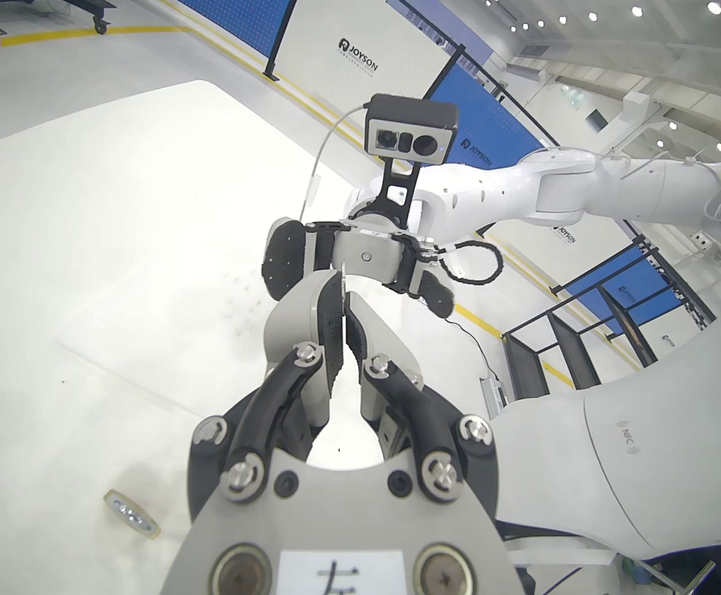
Prompt: Which would the camera see as farther away: the spot at pixel (87,83) or the spot at pixel (489,292)?
Response: Probably the spot at pixel (489,292).

Prompt: Camera distance of the spot at pixel (422,83)?
Response: Its depth is about 2.37 metres.

Prompt: Is the spot at pixel (538,335) farther from the camera than the spot at pixel (529,484), or is it the other way around?
Response: The spot at pixel (538,335) is further.

